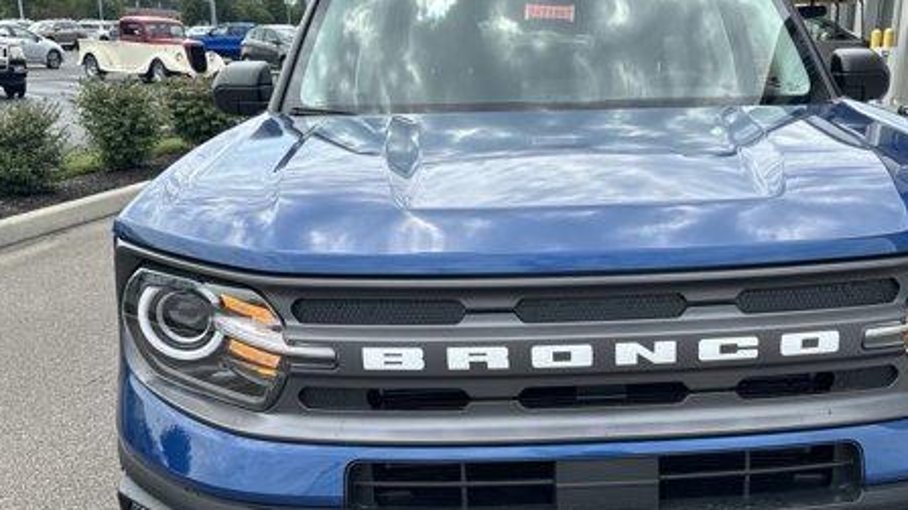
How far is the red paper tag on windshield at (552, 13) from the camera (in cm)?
315.6
